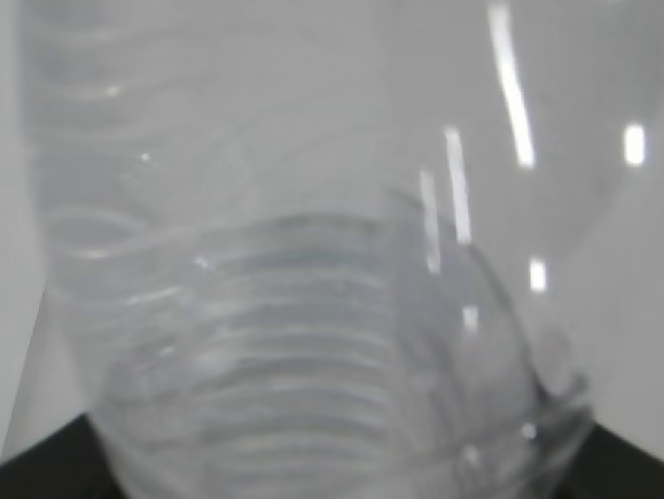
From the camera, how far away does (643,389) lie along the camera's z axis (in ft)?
1.060

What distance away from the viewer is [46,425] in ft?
1.409

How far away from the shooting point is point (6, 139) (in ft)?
1.472

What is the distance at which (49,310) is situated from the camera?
46.5 centimetres

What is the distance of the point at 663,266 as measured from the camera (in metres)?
0.343

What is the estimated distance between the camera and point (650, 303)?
337 millimetres

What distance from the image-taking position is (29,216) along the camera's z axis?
476 mm

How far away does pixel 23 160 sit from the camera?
47.1 centimetres

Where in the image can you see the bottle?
(303, 311)
